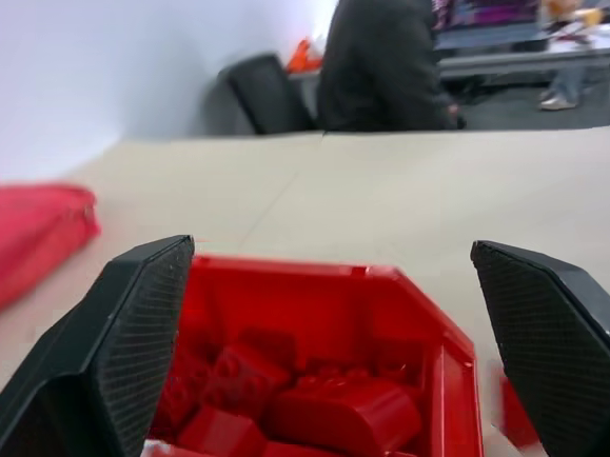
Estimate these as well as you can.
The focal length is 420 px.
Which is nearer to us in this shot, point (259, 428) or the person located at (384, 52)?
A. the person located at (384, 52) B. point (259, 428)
B.
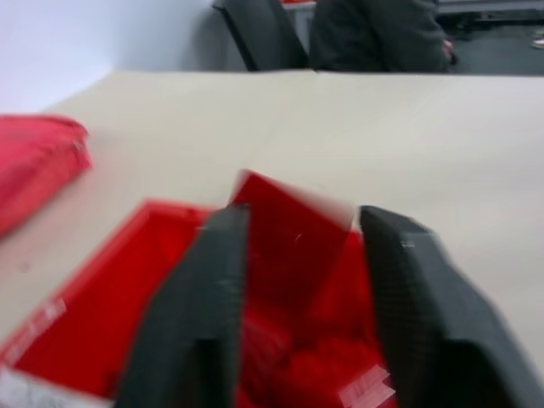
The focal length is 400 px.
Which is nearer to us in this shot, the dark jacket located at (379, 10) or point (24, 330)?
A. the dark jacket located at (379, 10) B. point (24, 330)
B.
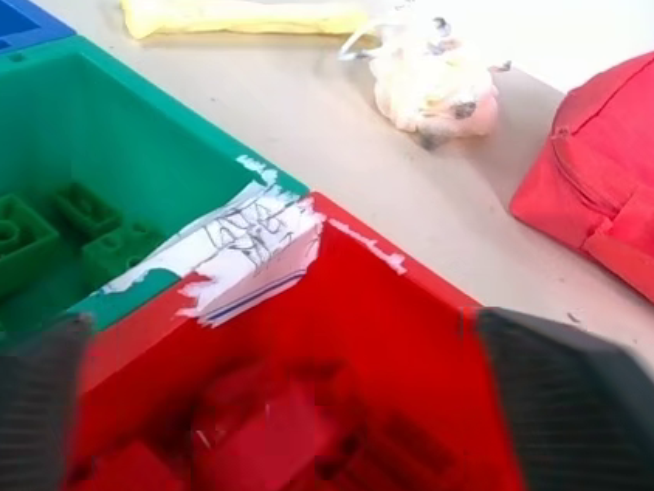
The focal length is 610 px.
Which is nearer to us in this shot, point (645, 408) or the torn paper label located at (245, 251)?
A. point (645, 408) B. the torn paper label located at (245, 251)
A.
